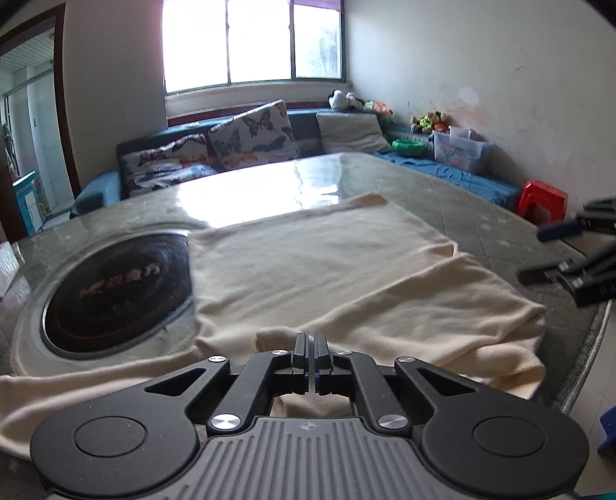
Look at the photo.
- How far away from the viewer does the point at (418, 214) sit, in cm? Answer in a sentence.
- The z-distance from the camera to the point at (418, 214) is 39.6 cm.
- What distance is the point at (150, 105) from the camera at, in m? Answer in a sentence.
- From the lens, the point at (150, 105) is about 1.549 m away.
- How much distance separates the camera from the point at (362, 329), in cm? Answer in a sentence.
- In this image, the depth of the point at (362, 329) is roughly 20.4 cm.
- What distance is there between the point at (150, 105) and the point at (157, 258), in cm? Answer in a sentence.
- The segment joining the point at (150, 105) and the point at (157, 258) has a length of 193.6 cm.
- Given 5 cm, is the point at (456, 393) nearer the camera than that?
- no
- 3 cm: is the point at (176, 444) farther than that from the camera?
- yes
